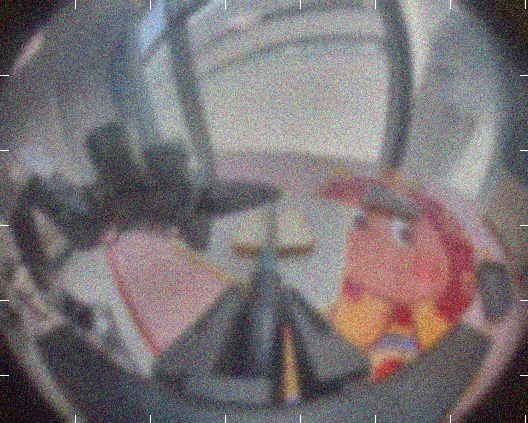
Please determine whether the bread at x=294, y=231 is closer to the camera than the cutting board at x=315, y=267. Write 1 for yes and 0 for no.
0
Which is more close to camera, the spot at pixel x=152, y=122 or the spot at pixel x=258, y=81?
spot at pixel x=258, y=81
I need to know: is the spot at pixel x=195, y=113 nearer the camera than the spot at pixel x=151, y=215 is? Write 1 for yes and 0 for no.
0
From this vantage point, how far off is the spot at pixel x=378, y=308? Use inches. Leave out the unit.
4.1
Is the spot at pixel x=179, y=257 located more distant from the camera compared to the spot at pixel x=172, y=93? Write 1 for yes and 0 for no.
0
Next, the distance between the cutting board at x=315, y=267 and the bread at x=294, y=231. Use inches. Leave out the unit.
2.1
